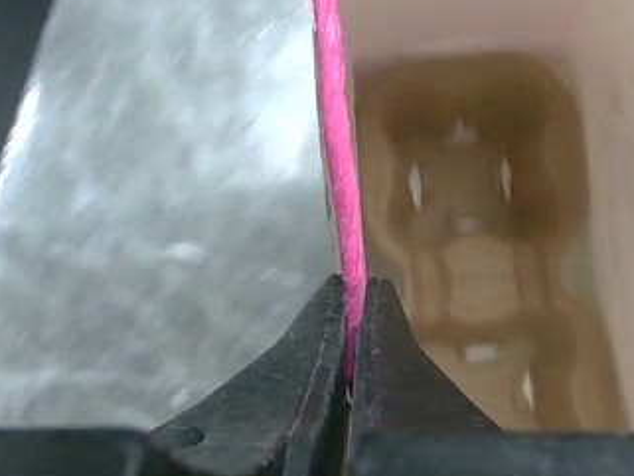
depth at the spot at pixel column 66, row 224 (m) ... 0.47
camera-to-spot at pixel column 198, row 396 distance (m) ... 0.48
the spot at pixel column 216, row 180 observed depth (m) ... 0.50
the spot at pixel column 12, row 269 depth value (m) ... 0.46
depth at the spot at pixel column 204, row 374 (m) ... 0.48
the spot at pixel column 204, row 423 camera range (m) ... 0.08
